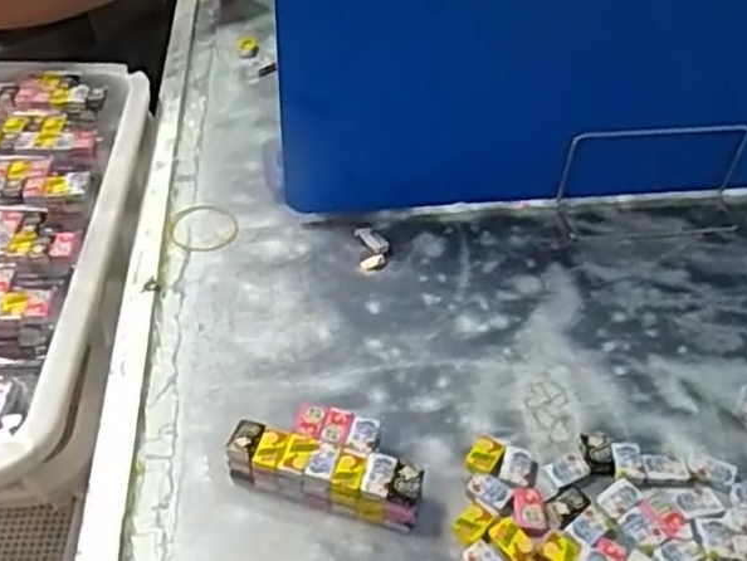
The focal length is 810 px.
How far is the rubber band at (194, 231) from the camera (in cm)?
68.7
